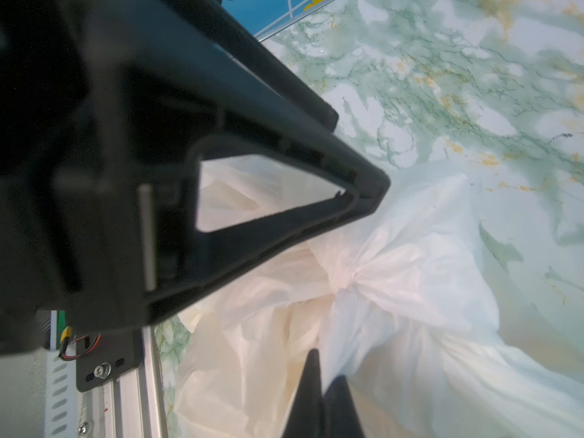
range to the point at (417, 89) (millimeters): 281
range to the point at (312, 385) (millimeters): 73
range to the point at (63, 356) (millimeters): 306
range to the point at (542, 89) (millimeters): 236
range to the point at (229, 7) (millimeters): 410
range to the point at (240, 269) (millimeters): 86
